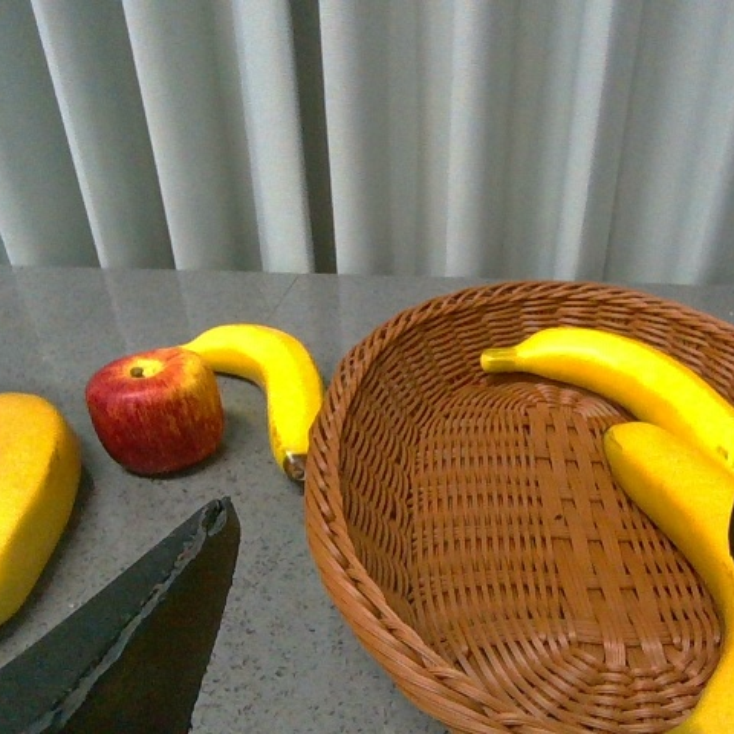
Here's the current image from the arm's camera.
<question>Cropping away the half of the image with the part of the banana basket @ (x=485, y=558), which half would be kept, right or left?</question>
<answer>left</answer>
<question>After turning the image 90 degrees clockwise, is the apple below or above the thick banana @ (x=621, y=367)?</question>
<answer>above</answer>
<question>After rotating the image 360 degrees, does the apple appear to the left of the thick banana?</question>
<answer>yes</answer>
